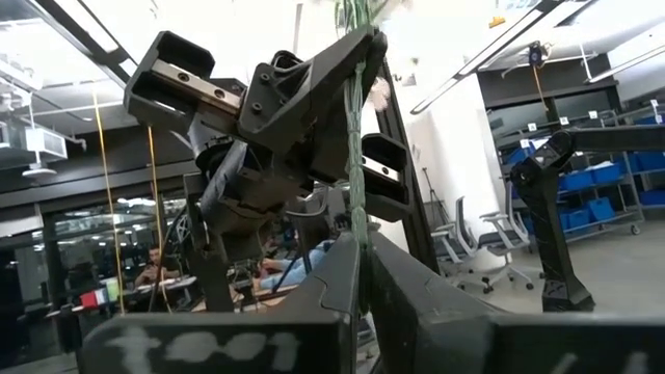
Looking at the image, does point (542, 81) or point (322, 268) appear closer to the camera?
point (322, 268)

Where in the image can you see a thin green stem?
(358,177)

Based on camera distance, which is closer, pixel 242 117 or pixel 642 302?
pixel 242 117

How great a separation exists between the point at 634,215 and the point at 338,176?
626.3 centimetres

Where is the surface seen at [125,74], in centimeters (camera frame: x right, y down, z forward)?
(-132.3, -73.2, 210.6)

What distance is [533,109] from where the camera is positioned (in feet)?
16.81

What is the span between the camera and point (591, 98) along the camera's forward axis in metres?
5.25

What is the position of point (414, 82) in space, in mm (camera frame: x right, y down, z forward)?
(1027, -1390, 4339)

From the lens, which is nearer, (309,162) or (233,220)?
(309,162)

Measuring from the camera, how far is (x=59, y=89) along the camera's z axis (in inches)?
134.39

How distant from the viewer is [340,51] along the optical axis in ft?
0.53

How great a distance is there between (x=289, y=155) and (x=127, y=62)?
2293 mm

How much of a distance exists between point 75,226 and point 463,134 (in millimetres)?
5110

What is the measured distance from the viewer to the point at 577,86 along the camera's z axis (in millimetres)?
5267

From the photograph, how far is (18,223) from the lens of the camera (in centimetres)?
418.0

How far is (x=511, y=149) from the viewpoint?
4866mm

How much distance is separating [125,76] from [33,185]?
3.34 m

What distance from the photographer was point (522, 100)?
5.16 meters
